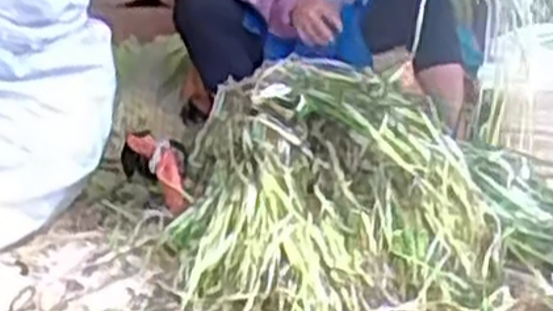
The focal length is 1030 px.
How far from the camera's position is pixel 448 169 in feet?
5.915

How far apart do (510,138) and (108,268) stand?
0.928 m

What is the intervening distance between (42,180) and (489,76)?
1254 millimetres

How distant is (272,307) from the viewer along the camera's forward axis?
1587 millimetres

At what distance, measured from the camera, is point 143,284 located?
1.707 m

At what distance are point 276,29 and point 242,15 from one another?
0.080 metres

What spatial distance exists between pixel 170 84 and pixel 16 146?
29.29 inches

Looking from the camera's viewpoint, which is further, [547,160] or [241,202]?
[547,160]

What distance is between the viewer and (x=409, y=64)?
2280 mm

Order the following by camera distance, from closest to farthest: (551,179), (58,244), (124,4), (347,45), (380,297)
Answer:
1. (380,297)
2. (58,244)
3. (551,179)
4. (347,45)
5. (124,4)

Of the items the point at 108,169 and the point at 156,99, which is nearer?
the point at 108,169

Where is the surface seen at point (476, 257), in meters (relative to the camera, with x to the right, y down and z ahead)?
(0.334, 0.171, 1.717)

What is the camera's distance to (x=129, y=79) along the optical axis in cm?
250.8

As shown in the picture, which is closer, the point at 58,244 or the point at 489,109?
the point at 58,244

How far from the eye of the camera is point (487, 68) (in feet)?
8.549

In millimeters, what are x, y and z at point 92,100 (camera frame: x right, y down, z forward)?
(-338, -102, 1894)

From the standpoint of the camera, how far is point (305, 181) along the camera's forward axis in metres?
1.731

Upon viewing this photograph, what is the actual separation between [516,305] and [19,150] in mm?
884

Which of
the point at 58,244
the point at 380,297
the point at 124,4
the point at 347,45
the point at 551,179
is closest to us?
the point at 380,297

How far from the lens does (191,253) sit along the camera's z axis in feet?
5.672

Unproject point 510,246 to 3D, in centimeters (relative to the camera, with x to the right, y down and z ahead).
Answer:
(41.3, 16.0, 181.3)

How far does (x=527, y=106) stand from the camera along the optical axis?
2.238 meters

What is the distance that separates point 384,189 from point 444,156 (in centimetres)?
14.4
